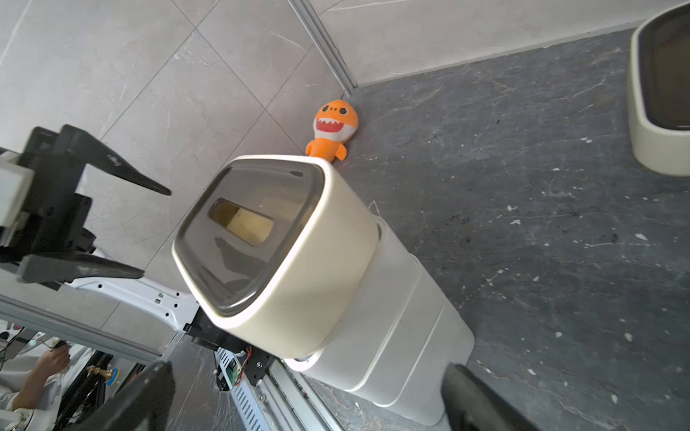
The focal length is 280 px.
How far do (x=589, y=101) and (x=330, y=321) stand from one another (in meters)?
0.504

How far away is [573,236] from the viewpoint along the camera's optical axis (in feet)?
1.212

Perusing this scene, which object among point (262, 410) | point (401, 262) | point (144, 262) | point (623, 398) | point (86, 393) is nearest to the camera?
point (401, 262)

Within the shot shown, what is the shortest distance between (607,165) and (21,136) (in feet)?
3.294

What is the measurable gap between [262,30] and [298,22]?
4.76 inches

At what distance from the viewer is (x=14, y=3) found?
46.3cm

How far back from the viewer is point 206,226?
0.758 ft

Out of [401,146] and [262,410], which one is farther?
[401,146]

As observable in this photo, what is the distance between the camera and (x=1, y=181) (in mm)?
132

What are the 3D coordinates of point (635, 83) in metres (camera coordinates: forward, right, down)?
(0.356, 0.321, -0.138)

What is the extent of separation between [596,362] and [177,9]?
936 mm

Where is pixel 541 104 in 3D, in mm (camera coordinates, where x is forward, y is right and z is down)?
(496, 315, -168)

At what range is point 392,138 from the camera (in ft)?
2.217

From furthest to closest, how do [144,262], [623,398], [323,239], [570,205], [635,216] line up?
[144,262] → [570,205] → [635,216] → [623,398] → [323,239]

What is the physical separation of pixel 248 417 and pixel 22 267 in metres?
0.424

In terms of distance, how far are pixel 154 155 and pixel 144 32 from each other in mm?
260

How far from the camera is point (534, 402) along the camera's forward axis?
30.6 cm

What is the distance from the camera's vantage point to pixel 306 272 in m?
0.157

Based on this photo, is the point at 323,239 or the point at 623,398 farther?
the point at 623,398

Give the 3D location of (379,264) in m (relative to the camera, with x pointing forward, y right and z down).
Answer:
(0.208, 0.024, 0.033)

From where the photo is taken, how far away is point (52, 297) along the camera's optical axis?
1.882 feet

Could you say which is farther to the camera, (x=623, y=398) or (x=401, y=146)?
(x=401, y=146)

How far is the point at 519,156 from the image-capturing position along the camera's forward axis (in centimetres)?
46.7
